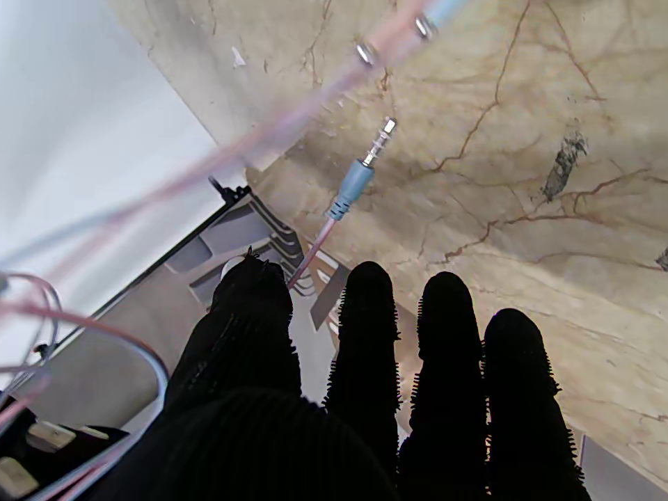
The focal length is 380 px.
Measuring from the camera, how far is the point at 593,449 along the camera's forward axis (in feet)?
1.222

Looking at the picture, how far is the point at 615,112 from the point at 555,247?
9.1 centimetres

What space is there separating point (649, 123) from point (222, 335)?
0.147 m

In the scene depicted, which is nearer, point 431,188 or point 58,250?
point 431,188

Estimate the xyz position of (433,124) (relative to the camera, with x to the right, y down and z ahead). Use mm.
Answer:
(56, -70, 211)

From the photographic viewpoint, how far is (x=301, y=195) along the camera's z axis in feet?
1.874

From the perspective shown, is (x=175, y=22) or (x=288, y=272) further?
(x=288, y=272)

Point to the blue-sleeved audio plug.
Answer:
(357, 181)

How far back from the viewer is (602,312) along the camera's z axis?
211 millimetres

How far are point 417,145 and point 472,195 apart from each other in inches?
1.83

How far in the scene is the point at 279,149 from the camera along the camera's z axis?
484mm

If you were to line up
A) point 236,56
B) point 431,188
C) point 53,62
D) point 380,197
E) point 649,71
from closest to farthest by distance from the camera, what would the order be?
point 649,71 < point 431,188 < point 380,197 < point 236,56 < point 53,62

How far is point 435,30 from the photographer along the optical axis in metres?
0.166

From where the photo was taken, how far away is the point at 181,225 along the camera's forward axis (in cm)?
158.6

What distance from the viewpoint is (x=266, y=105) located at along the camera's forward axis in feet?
1.330

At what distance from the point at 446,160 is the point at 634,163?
10.4cm

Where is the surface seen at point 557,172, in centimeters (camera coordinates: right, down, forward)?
(10.0, -3.5, 16.6)

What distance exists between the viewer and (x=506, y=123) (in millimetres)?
170
